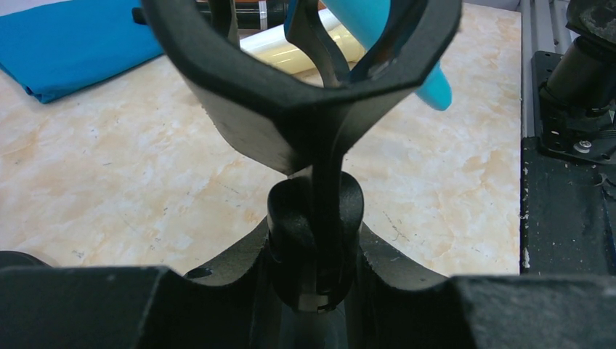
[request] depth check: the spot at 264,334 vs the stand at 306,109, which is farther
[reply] The spot at 264,334
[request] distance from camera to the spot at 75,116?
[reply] 33.2 centimetres
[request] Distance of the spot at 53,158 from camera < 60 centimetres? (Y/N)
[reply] Y
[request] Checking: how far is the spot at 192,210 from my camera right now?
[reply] 26.2 centimetres
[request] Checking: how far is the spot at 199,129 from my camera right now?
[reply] 32.4 centimetres
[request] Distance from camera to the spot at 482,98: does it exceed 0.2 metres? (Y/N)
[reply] Y
